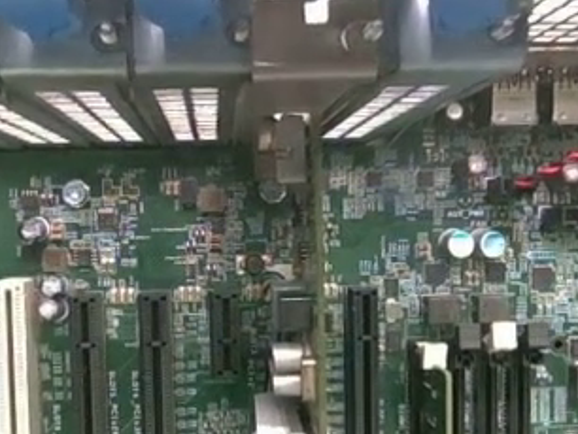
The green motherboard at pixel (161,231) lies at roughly 9 inches from the camera.
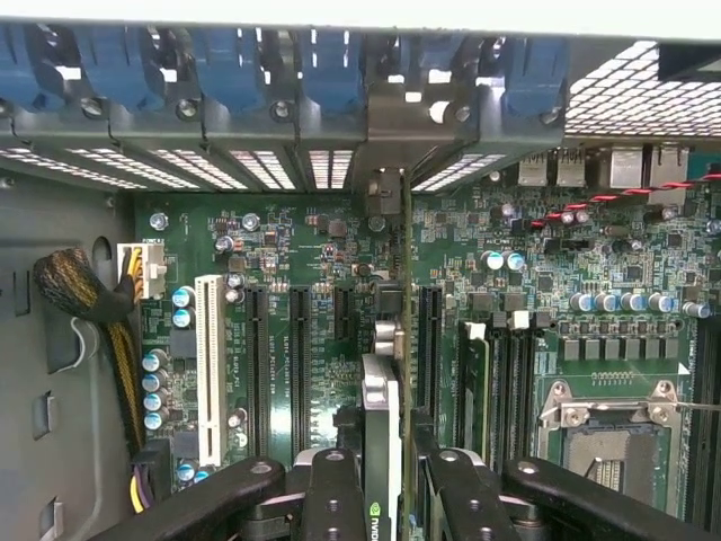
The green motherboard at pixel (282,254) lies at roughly 8 inches from the camera.
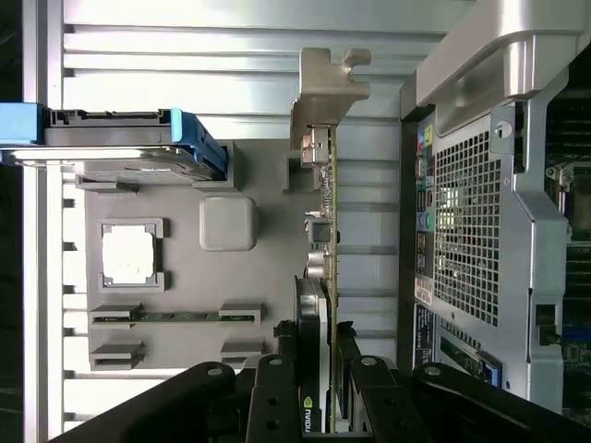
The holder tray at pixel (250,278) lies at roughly 13 inches from the camera.
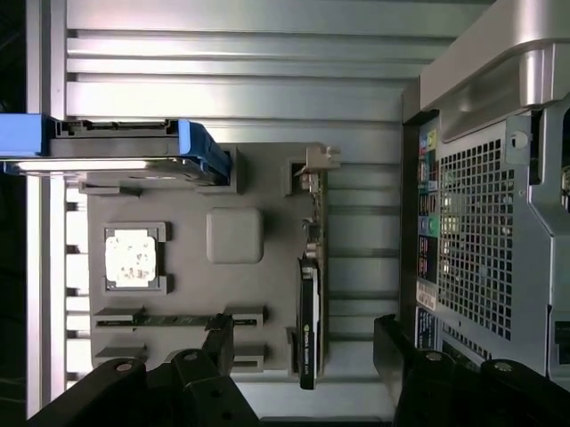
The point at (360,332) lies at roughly 13 inches from the camera.
